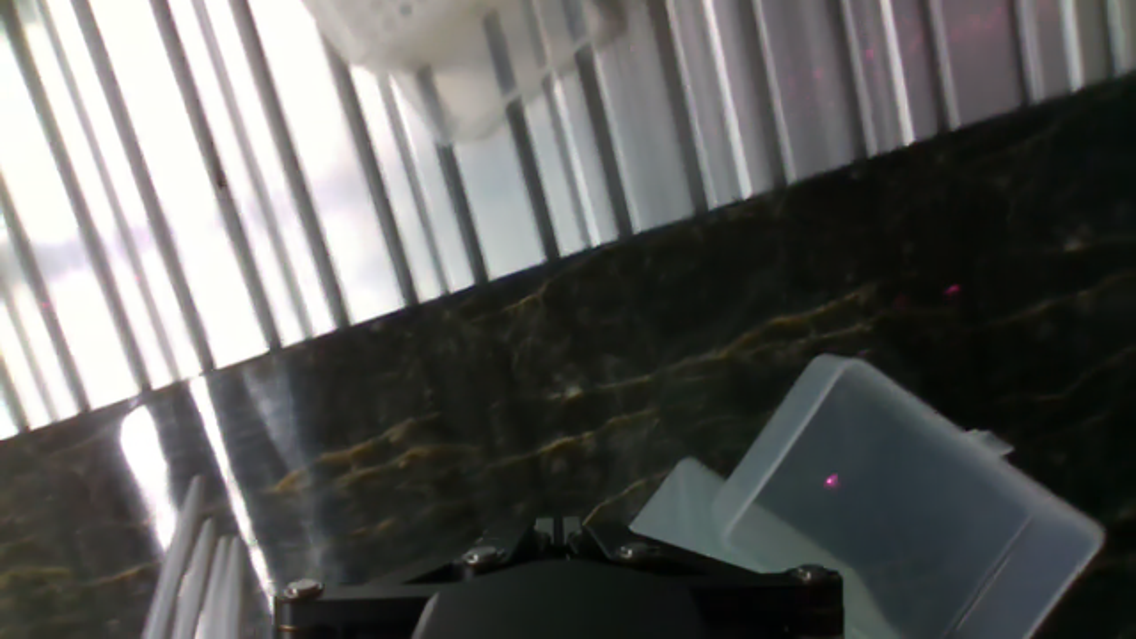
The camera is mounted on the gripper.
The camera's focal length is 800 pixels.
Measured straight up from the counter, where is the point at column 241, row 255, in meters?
0.000 metres
